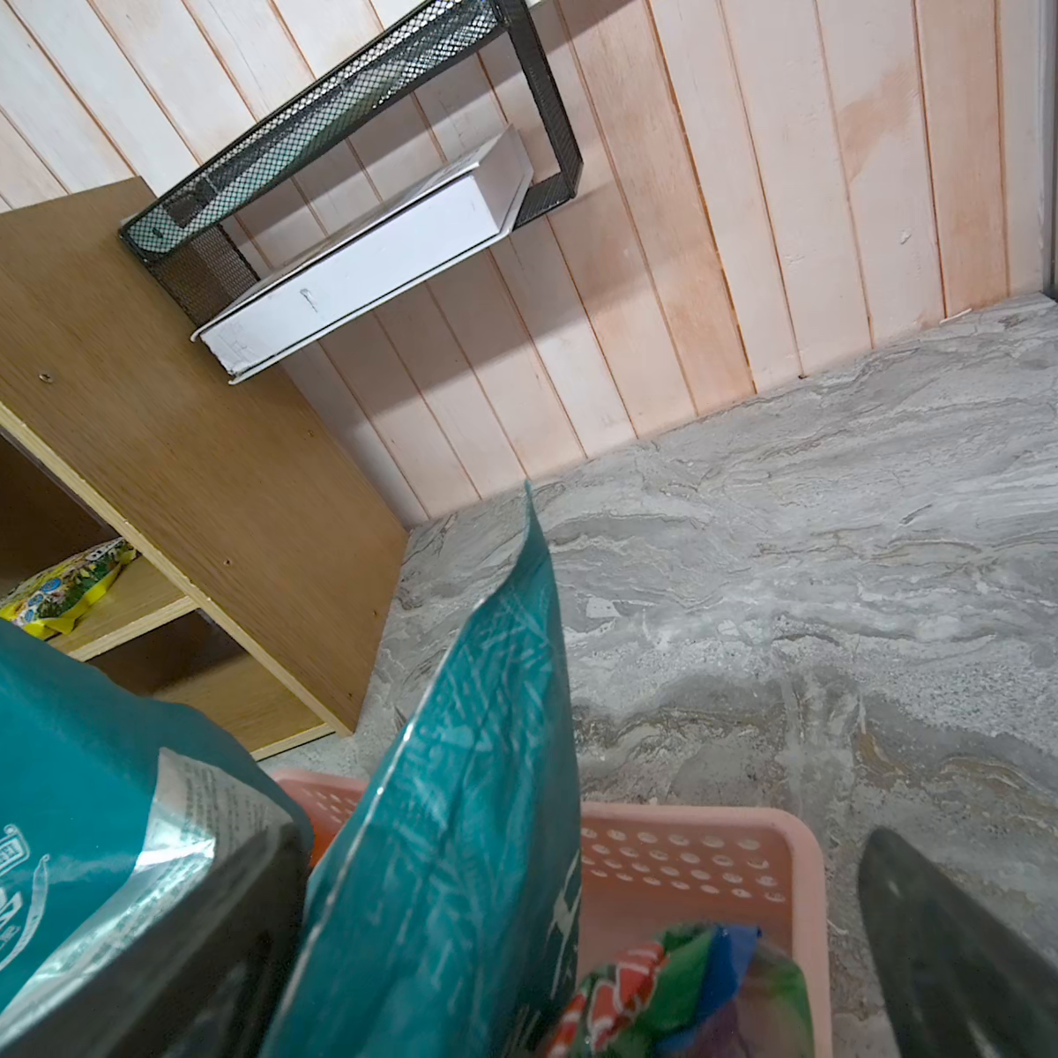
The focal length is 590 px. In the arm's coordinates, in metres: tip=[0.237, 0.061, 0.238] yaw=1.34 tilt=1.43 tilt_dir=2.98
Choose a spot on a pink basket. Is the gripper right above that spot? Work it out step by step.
Pink basket: pixel (675, 865)
Where the gripper would land: (722, 1015)
Error right in the image ~ -0.042 m
Error up in the image ~ 0.090 m
Image right, in the arm's axes = (cos(yaw), sin(yaw)) = (cos(1.34), sin(1.34)) = (0.229, 0.973)
Image up, in the arm's axes = (-sin(yaw), cos(yaw)) = (-0.973, 0.229)
Move = error right * image right + error up * image up = -0.042 * (0.229, 0.973) + 0.090 * (-0.973, 0.229) = (-0.097, -0.020) m
New position = tip + move = (0.237, 0.061) + (-0.097, -0.020) = (0.140, 0.041) m
Length of the move = sqrt((-0.097)**2 + (-0.020)**2) = 0.099 m
Lined up (within 0.02 m)? 0.099 >= 0.02, so no
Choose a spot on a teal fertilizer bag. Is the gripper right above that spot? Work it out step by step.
Teal fertilizer bag: pixel (5, 846)
Where the gripper would land: (722, 1015)
Error right in the image ~ -0.177 m
Error up in the image ~ 0.037 m
Image right, in the arm's axes = (cos(yaw), sin(yaw)) = (cos(1.34), sin(1.34)) = (0.229, 0.973)
Image up, in the arm's axes = (-sin(yaw), cos(yaw)) = (-0.973, 0.229)
Move = error right * image right + error up * image up = -0.177 * (0.229, 0.973) + 0.037 * (-0.973, 0.229) = (-0.077, -0.164) m
New position = tip + move = (0.237, 0.061) + (-0.077, -0.164) = (0.160, -0.103) m
Length of the move = sqrt((-0.077)**2 + (-0.164)**2) = 0.181 m
Lined up (within 0.02 m)? 0.181 >= 0.02, so no
